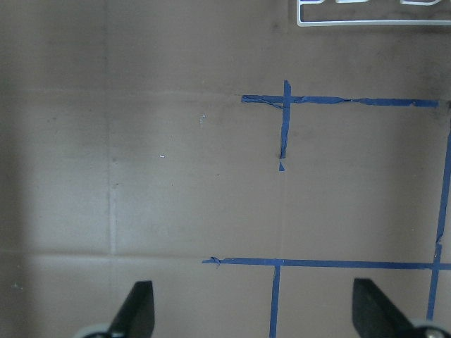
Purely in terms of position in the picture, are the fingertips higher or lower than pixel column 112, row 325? Higher.
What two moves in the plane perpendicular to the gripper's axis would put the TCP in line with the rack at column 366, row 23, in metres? Right 0.178 meters, then up 0.224 meters.
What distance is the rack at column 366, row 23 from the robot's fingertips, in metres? 0.425 meters.
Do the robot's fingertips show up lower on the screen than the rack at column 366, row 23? Yes.
